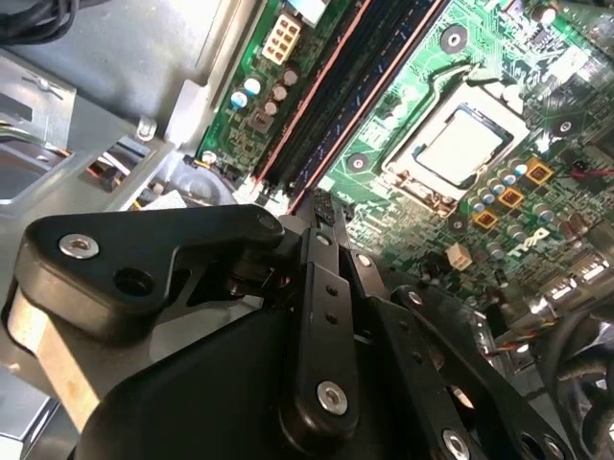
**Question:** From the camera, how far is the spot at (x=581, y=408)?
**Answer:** Around 17.9 centimeters.

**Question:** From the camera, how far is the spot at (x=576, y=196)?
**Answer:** Around 21.5 centimeters.

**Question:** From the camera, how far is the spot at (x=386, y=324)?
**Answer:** Around 8.9 centimeters.

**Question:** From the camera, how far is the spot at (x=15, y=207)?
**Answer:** Around 14.5 centimeters.

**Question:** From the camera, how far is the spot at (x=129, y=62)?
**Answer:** Around 20.7 centimeters.

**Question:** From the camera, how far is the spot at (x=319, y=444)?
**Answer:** Around 5.8 centimeters.

